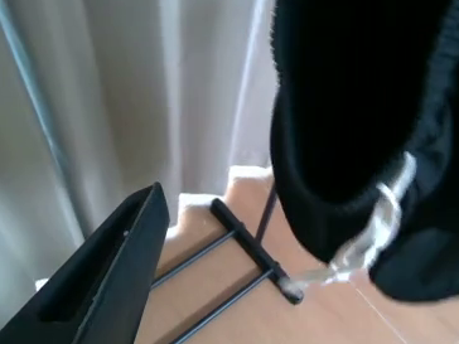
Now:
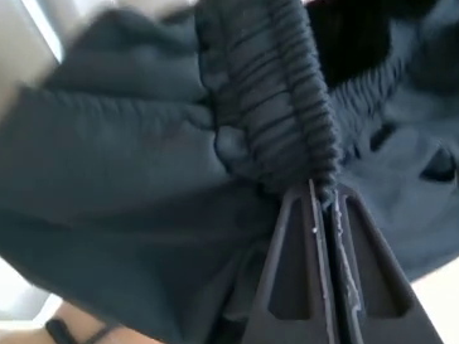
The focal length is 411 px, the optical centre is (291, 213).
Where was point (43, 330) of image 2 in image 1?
out of view
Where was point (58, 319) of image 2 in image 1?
out of view
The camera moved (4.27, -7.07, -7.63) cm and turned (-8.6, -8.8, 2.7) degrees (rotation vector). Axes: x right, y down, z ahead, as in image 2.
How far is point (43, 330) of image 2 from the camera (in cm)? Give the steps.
Match in image 1: out of view, so can't triangulate
Depth ~ 108.6 cm
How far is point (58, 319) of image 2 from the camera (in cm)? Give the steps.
Match in image 1: out of view, so can't triangulate
Depth ~ 109.7 cm
